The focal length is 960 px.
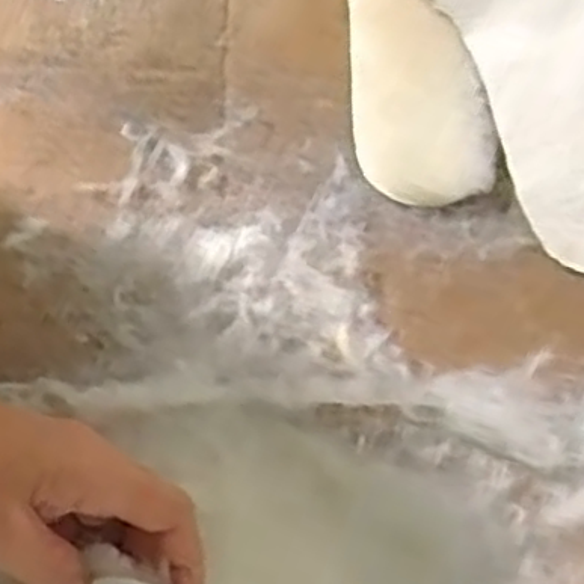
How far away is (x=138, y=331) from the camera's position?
45.5 centimetres

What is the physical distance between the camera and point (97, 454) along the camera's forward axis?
356 millimetres

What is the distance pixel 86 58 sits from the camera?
0.50 m

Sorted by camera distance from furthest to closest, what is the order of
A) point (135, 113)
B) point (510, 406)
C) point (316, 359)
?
1. point (135, 113)
2. point (316, 359)
3. point (510, 406)

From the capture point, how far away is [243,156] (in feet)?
1.61

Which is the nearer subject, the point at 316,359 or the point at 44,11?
the point at 316,359

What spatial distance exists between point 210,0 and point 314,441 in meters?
0.25

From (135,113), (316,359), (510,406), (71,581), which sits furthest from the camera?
(135,113)

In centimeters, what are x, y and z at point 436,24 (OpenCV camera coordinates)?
(7.4, -13.8, 50.1)

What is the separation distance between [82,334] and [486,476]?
0.19 m

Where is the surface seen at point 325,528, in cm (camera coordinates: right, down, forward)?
(1.3, 9.7, 40.3)

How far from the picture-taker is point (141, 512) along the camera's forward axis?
358 mm

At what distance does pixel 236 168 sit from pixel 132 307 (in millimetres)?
91

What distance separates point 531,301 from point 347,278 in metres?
0.09

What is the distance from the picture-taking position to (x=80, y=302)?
1.499 ft

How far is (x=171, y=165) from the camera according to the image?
1.582ft

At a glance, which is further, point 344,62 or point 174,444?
point 344,62

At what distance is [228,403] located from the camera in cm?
41.9

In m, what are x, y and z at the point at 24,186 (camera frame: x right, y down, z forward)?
(-0.136, -0.054, 0.476)

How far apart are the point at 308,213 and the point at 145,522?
7.31 inches

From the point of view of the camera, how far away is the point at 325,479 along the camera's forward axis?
1.341 ft

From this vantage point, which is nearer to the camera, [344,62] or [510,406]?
[510,406]

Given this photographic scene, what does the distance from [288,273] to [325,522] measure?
12.5cm
